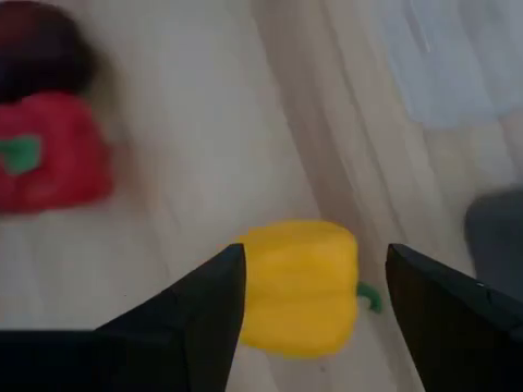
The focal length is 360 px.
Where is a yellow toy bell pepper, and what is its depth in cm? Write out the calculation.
Location: (301, 254)
Endpoints: (308, 221), (310, 356)
Span in pixels = sqrt((310 - 308)^2 + (356 - 221)^2) = 135 px
Real span ≈ 7.2 cm
Distance = focal length * real span / span in pixels = 360 * 7.2 / 135 = 19.2 cm
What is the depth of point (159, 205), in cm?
25.2
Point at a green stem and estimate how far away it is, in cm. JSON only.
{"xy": [366, 292], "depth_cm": 24.7}
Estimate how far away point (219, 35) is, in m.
0.258
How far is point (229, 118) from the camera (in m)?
0.255
